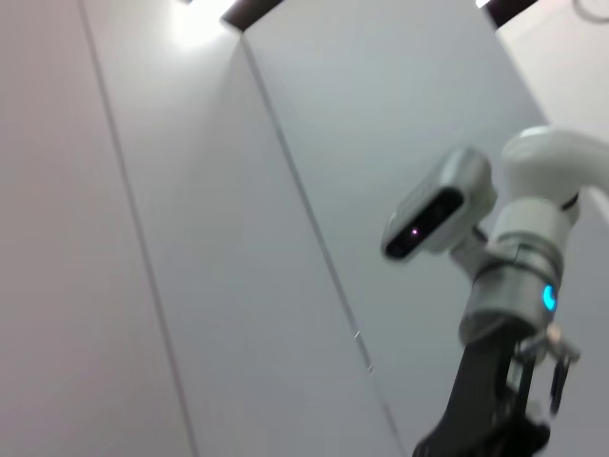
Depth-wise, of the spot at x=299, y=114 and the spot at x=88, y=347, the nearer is the spot at x=88, y=347.
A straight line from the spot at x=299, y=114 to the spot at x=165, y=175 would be thirty-nine centimetres long.
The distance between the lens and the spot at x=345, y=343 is ninety-six centimetres.
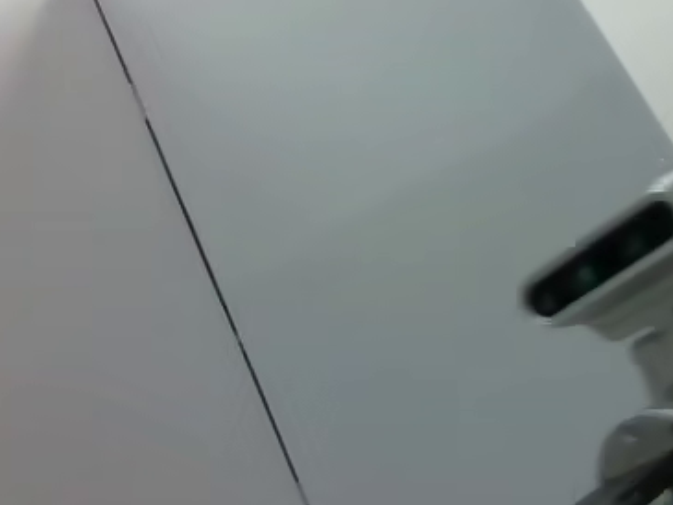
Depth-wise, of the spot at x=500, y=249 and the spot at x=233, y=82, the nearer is the spot at x=500, y=249.
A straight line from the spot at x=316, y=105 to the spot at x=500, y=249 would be twenty-three centimetres long.
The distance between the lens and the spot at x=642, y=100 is ninety-two centimetres.
